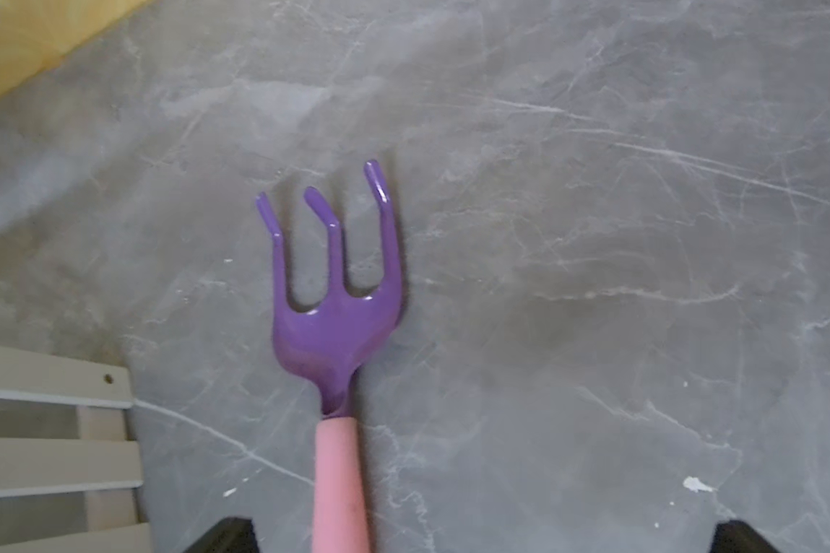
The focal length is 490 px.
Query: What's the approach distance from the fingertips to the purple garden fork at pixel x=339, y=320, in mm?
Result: About 139 millimetres along the axis.
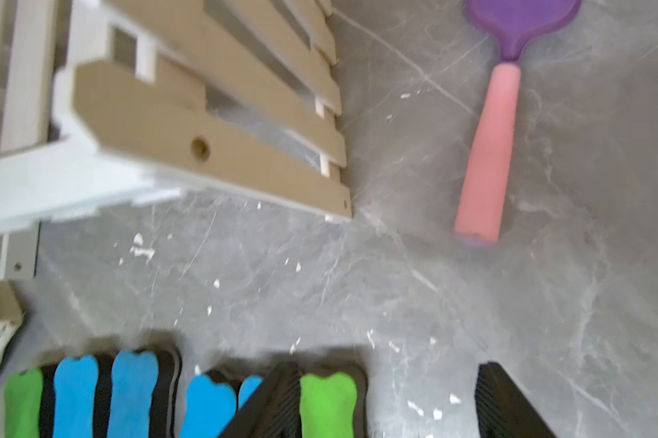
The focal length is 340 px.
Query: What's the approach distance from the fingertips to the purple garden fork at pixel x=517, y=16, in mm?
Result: About 179 millimetres along the axis.
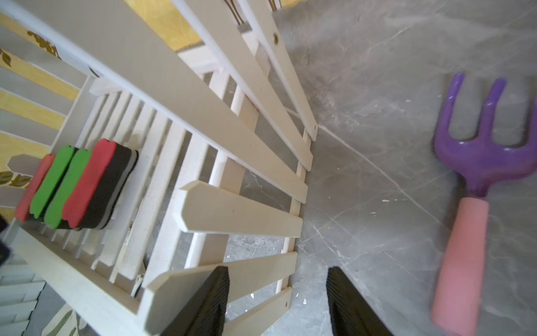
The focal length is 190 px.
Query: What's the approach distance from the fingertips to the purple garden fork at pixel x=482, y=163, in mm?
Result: About 95 millimetres along the axis.
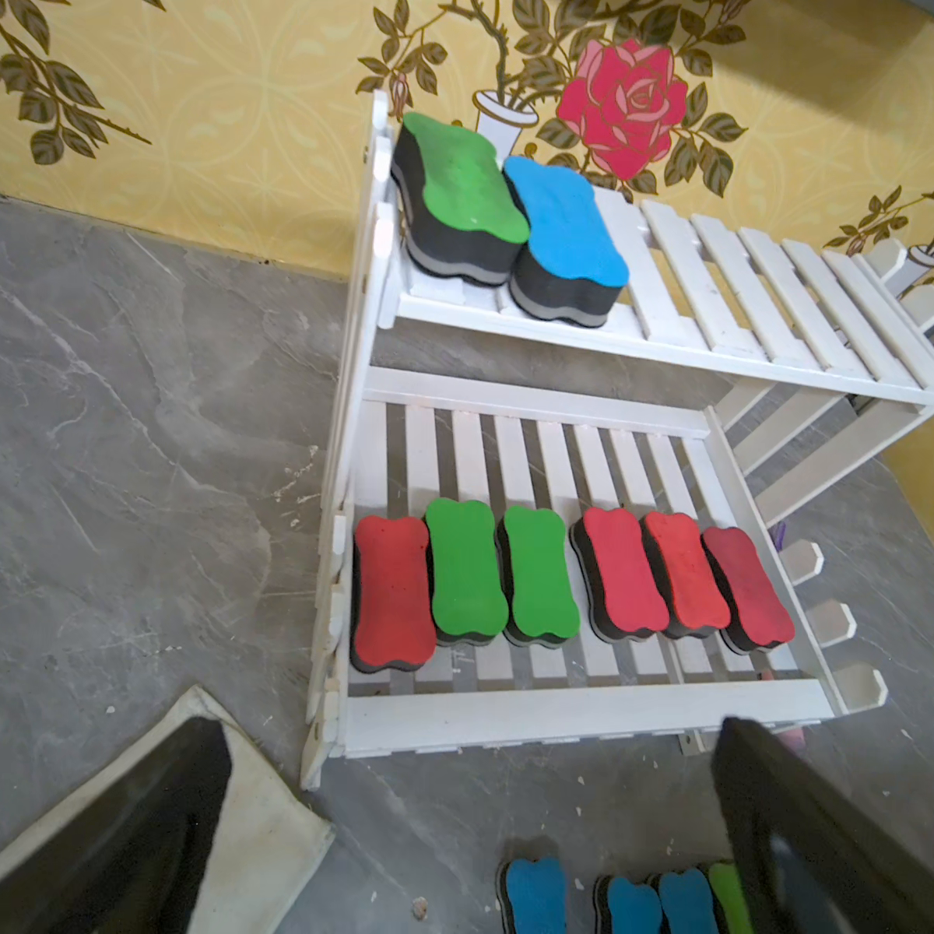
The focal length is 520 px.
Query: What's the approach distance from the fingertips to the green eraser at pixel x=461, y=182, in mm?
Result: About 137 millimetres along the axis.
